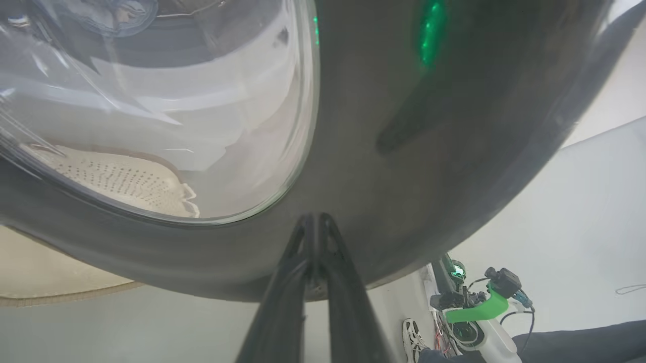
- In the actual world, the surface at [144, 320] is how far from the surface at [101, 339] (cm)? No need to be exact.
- Approximately 7 cm.
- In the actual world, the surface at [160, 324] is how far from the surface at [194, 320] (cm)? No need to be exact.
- Approximately 7 cm.
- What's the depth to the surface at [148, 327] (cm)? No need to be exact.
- Depth: 48 cm.
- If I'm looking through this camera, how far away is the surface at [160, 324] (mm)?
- Approximately 502 mm.
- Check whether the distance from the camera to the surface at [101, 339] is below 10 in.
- No
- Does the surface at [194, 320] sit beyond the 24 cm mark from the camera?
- Yes
